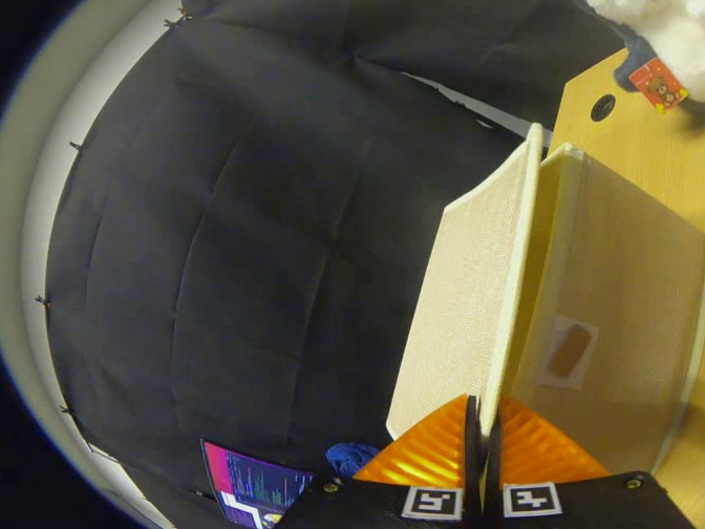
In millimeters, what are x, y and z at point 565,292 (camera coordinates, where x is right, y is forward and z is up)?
(99, 139, -16)

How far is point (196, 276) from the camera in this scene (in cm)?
86.3

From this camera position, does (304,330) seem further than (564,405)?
Yes

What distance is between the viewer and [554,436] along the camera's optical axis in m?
0.087

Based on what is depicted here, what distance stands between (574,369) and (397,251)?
716mm

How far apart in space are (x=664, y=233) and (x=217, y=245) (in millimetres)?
899

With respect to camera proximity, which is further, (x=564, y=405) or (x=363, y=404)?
(x=363, y=404)

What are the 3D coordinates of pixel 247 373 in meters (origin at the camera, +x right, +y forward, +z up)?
(-0.313, 0.880, -0.327)

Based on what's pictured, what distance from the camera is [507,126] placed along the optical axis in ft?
2.944

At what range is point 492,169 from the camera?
82.2 cm

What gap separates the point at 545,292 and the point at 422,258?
0.714 m

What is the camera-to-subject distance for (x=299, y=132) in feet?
2.730

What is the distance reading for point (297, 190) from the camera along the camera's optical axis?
0.844 m

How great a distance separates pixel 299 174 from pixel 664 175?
0.771m

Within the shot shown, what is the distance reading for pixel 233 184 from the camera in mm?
847

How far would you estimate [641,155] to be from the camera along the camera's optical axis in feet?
0.891

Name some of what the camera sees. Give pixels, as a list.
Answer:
- box lid [467, 294]

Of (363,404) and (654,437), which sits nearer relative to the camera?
(654,437)
